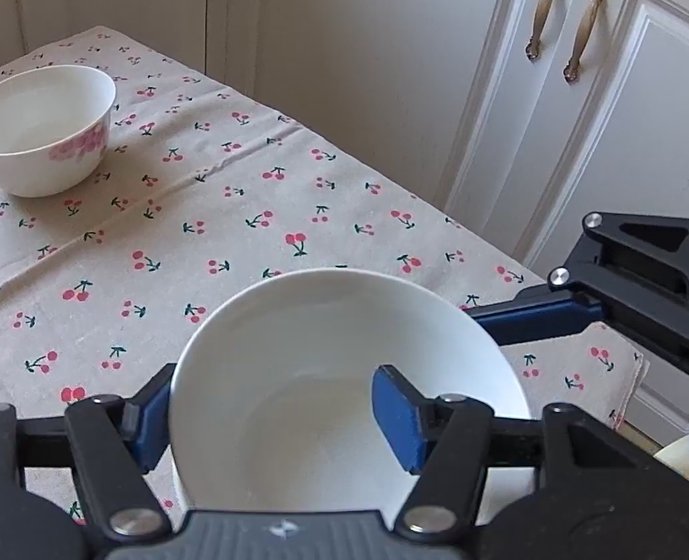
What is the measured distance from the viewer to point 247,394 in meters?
0.158

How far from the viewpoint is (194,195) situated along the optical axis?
0.990 ft

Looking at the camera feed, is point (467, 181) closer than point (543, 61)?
No

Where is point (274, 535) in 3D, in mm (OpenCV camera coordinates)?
(-8, 31, 55)

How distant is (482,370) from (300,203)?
0.186 m

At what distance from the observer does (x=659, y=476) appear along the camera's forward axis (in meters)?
0.064

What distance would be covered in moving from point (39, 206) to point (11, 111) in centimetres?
8.0

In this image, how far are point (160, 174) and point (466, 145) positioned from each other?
51.9 centimetres

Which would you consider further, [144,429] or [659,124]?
[659,124]

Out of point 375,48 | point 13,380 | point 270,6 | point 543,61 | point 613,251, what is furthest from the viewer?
point 270,6

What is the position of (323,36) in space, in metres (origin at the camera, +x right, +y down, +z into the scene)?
(-0.027, -0.396, 0.749)

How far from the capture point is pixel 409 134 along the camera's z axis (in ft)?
2.509

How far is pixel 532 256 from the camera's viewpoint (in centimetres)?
73.5

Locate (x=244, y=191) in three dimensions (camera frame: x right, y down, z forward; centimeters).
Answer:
(-6.3, -5.6, 31.2)

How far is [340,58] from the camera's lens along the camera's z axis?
0.755 metres

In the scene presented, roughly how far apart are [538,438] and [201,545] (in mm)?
72

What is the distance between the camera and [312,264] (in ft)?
0.929

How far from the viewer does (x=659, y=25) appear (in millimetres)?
433

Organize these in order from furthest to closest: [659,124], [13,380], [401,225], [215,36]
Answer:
[215,36], [659,124], [401,225], [13,380]

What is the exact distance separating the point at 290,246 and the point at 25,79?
0.231 m

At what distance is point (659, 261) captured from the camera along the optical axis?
14.1 cm

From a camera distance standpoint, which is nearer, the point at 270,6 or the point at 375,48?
the point at 375,48

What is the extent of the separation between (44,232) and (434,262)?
0.239 metres
